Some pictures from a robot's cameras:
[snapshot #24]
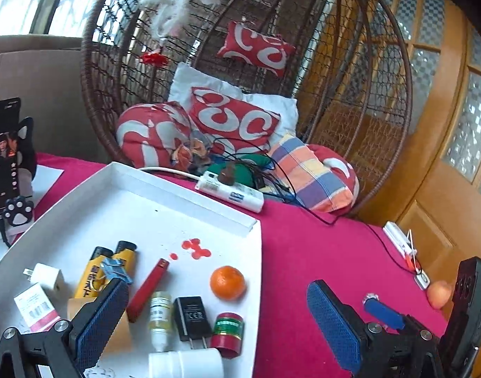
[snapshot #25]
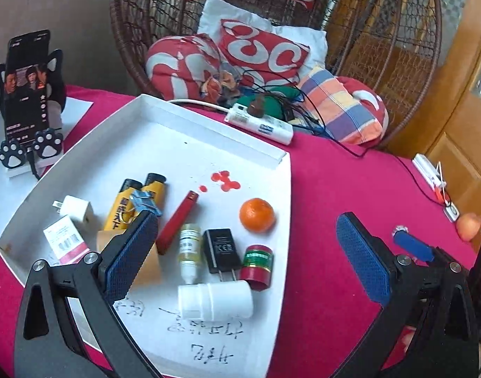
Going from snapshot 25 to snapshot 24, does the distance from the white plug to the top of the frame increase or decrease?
increase
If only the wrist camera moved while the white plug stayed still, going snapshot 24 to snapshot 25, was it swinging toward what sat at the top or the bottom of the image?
the bottom
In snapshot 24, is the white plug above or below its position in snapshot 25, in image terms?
below
